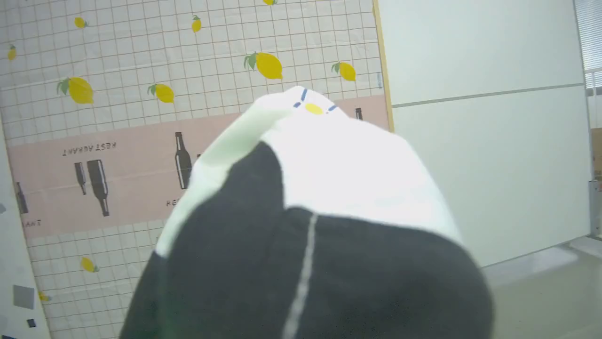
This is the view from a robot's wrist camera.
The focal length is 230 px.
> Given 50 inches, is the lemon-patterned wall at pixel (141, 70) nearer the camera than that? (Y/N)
Y
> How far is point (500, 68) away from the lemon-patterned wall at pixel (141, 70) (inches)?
The distance of point (500, 68) from the lemon-patterned wall at pixel (141, 70) is about 57.9 inches.
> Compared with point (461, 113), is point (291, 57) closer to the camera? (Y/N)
Y
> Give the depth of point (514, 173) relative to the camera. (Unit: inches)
From where the picture was taken, point (514, 173) is about 41.7 inches away.
